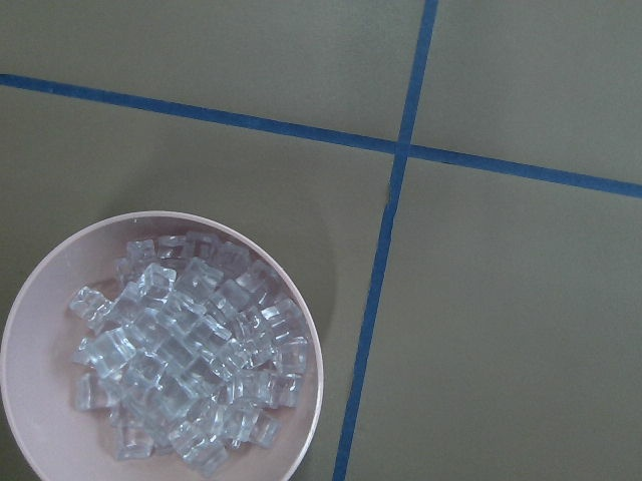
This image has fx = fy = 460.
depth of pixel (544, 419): 37.1 centimetres
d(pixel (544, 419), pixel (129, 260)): 34.4 centimetres
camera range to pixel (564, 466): 37.2 centimetres
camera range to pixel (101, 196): 38.1 centimetres
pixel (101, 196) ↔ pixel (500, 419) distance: 37.1 centimetres
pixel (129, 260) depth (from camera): 33.3 centimetres
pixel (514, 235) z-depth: 36.8 centimetres
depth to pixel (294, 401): 32.9 centimetres
